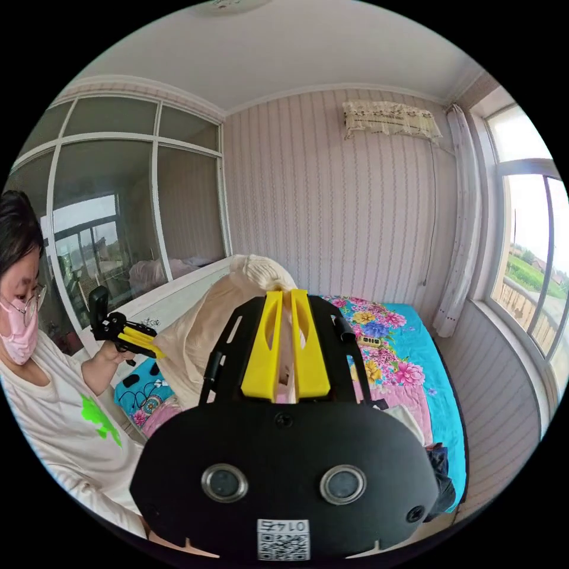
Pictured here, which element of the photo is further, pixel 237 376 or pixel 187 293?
pixel 187 293

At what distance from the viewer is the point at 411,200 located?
1087 mm

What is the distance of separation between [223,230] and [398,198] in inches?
70.32

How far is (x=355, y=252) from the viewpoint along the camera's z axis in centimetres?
147.0

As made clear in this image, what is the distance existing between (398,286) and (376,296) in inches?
9.71

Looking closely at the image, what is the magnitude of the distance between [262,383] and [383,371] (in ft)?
3.702

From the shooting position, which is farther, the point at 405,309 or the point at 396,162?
the point at 405,309

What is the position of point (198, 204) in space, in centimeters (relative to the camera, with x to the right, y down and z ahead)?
(-85.3, -85.4, 142.2)

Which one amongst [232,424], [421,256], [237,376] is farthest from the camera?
[421,256]

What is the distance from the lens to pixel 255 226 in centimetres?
167.1

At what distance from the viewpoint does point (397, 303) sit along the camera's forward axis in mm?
1512

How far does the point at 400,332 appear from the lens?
113.2 centimetres

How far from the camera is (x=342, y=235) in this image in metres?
1.446

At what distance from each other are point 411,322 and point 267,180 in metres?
1.902

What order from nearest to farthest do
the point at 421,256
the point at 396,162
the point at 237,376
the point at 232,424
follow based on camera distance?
the point at 232,424, the point at 237,376, the point at 396,162, the point at 421,256

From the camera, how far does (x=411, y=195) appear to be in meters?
1.063

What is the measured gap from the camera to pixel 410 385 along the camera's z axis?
722mm

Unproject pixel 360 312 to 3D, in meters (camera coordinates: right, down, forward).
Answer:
(0.721, 0.212, 1.435)

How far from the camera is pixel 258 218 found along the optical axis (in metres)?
1.625

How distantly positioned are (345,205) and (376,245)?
46.7 centimetres

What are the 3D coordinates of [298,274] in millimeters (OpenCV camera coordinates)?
(166, -167, 1765)

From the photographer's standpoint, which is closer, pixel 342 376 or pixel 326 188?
pixel 342 376

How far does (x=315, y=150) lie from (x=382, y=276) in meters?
1.355
